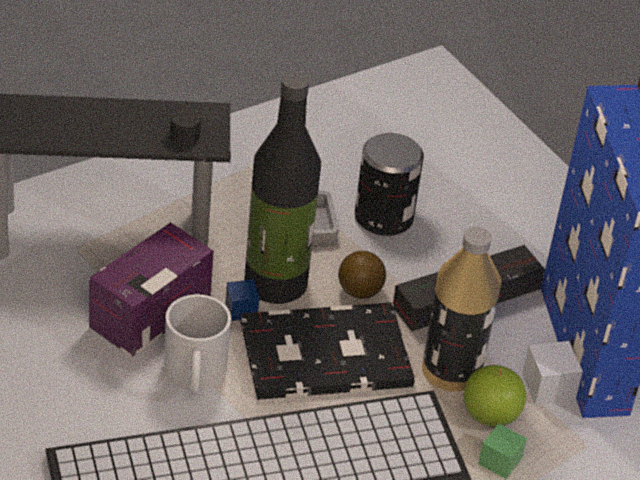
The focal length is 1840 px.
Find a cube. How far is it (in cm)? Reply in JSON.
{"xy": [241, 298], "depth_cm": 210.8}
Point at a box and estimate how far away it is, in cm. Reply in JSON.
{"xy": [600, 253], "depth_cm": 197.5}
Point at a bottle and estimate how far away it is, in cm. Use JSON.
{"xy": [462, 313], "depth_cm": 199.0}
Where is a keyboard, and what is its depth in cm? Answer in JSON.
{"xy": [283, 447], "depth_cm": 197.0}
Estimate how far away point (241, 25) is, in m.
3.946
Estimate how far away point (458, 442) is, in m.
2.019
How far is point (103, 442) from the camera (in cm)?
195.7
